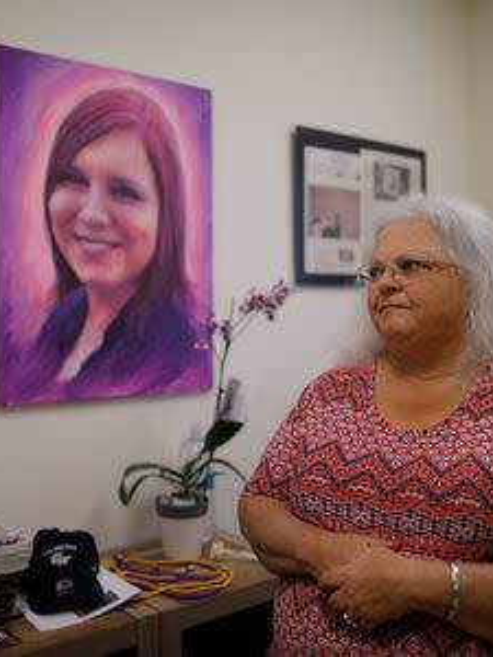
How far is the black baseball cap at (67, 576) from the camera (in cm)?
151.8
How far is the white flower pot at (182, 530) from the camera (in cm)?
180.6
